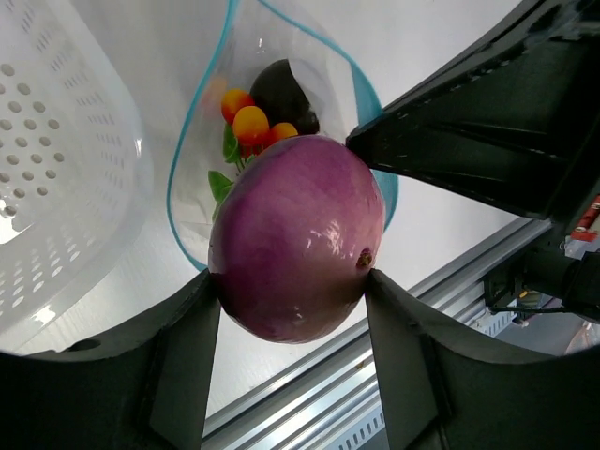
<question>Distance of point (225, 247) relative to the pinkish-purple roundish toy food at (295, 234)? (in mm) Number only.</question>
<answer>24</answer>
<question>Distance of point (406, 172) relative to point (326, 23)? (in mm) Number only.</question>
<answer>220</answer>
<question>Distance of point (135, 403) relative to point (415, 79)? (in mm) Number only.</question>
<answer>387</answer>
